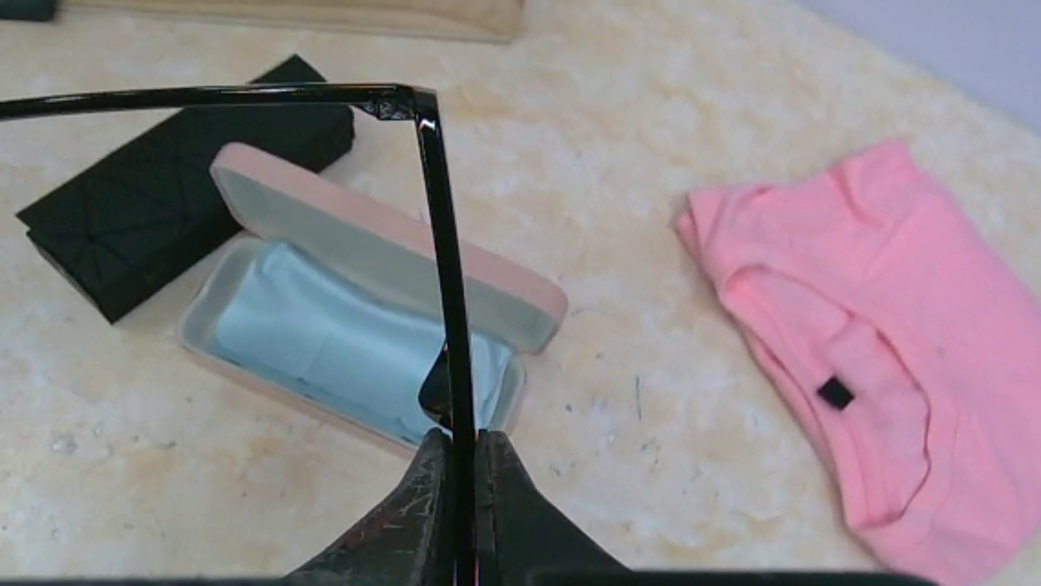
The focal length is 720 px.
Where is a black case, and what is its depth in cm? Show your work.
Position in the image: (141, 214)
Edges: (157, 125), (231, 236)
Span in pixels = sqrt((231 - 157)^2 + (236 - 125)^2) = 133 px
True span: about 6.1 cm
Distance from the camera = focal length * true span / span in pixels = 720 * 6.1 / 133 = 33.0 cm
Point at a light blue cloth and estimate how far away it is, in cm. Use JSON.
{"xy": [300, 327], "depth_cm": 35.0}
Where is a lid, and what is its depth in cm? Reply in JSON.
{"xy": [373, 245], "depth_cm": 30.2}
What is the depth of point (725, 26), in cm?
51.8
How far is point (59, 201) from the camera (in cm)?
31.6
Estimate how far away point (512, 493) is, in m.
0.11
